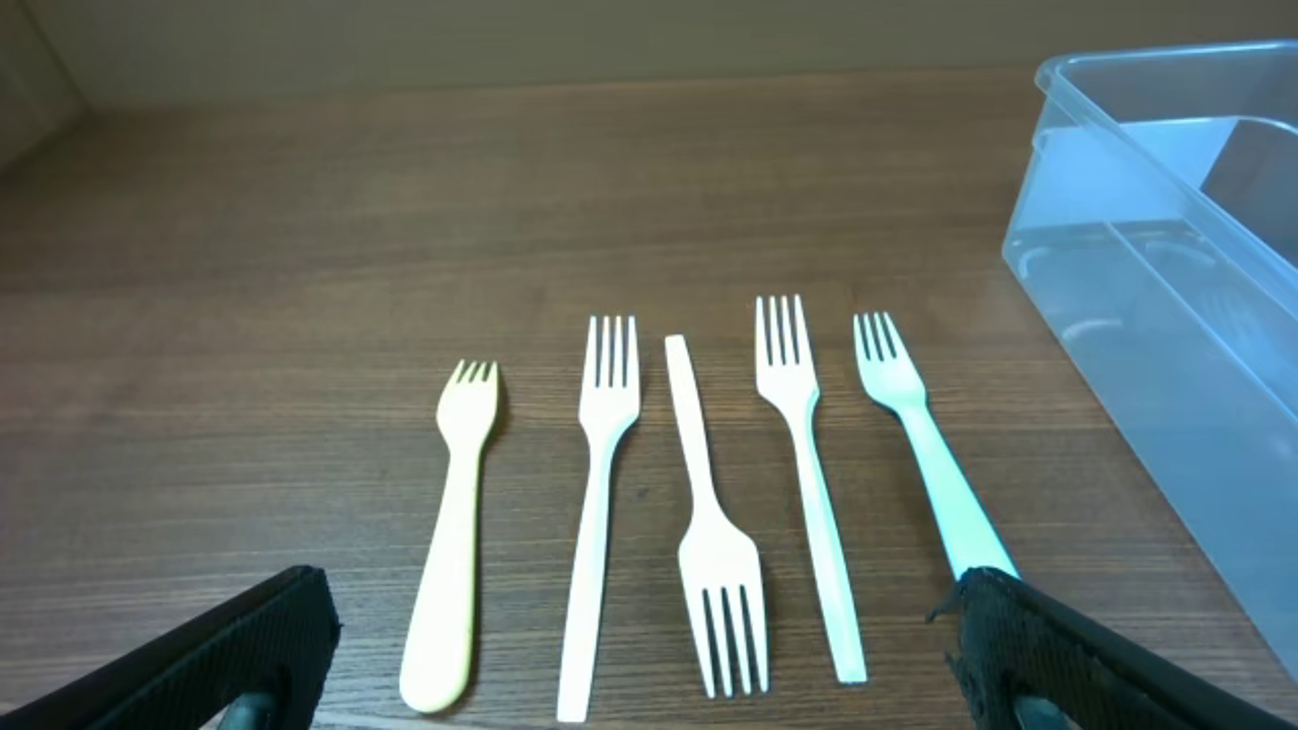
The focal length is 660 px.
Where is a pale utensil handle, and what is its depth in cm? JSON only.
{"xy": [439, 639], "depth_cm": 22.2}
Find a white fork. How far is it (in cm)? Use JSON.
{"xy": [785, 368], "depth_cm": 30.5}
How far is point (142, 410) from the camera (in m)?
0.312
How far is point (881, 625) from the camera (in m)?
0.222
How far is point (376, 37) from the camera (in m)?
0.547
